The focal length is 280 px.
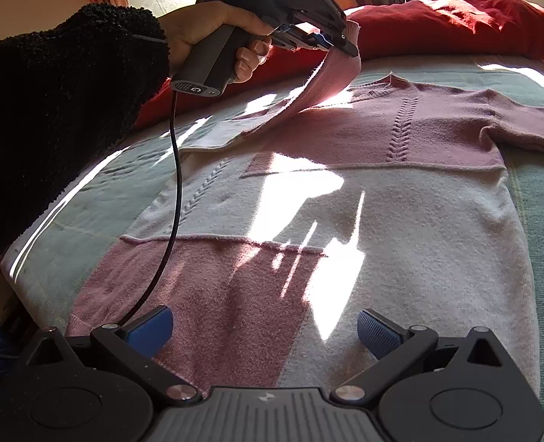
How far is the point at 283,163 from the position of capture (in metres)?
0.320

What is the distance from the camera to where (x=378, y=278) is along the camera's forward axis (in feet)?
0.562

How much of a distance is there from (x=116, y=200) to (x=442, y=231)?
550 millimetres

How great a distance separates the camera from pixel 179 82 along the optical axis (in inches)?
8.08

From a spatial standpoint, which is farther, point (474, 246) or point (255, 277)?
point (255, 277)

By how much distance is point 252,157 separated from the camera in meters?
0.364

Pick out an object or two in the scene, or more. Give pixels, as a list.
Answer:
- black fuzzy sleeve (53, 106)

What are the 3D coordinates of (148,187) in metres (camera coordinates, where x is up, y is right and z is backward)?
(0.063, -0.224, -0.484)

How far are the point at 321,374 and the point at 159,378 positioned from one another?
0.111 meters

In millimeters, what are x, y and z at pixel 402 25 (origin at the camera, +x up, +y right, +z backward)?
(483, 318, -525)

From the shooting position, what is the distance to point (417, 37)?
0.523m

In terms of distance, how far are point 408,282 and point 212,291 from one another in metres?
0.144

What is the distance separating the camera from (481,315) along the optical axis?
0.406ft

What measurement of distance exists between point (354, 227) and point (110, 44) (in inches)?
8.53

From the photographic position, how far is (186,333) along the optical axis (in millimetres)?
196

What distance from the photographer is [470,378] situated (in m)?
0.049

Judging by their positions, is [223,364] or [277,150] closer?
[223,364]

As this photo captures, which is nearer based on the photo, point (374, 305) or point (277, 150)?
point (374, 305)
